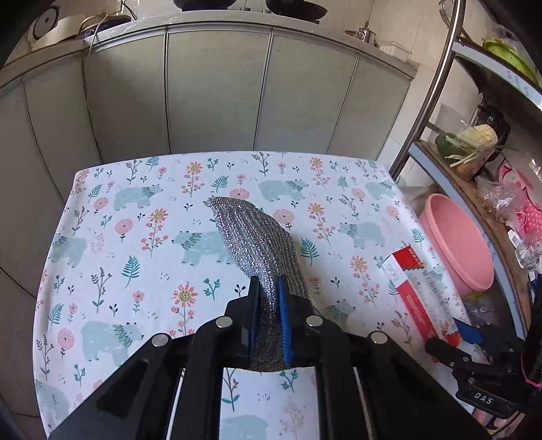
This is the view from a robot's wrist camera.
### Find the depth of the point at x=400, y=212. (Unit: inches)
Close to 10.7 in.

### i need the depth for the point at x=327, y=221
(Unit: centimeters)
Maybe 23.7 cm.

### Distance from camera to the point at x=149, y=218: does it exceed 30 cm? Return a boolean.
False

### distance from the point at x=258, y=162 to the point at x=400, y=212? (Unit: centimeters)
About 22.5 cm, straight-line.

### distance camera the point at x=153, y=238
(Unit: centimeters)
18.4 cm or so.

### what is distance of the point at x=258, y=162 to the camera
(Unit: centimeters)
The depth is 27.4 cm.

